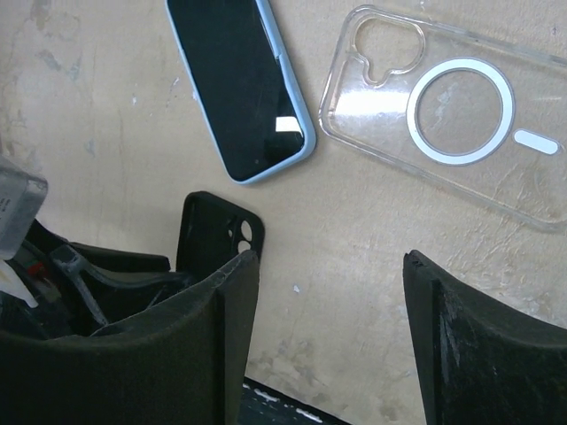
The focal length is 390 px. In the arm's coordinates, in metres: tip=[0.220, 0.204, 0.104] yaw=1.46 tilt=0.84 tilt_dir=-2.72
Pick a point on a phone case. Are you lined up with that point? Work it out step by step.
Phone case: pixel (469, 117)
Spot straight below the gripper: (410, 216)
Error right in the picture ~ 0.031 m
Error up in the picture ~ 0.057 m
Picture right, in the arm's axes = (cos(yaw), sin(yaw)) = (cos(1.46), sin(1.46)) = (0.111, 0.994)
Picture up, in the arm's axes = (-sin(yaw), cos(yaw)) = (-0.994, 0.111)
Move = error right * picture right + error up * picture up = 0.031 * (0.111, 0.994) + 0.057 * (-0.994, 0.111) = (-0.053, 0.037) m
New position = tip + move = (0.220, 0.204) + (-0.053, 0.037) = (0.167, 0.241) m
Length of the move = sqrt((-0.053)**2 + 0.037**2) = 0.065 m
Lined up (within 0.02 m)? 0.065 >= 0.02, so no
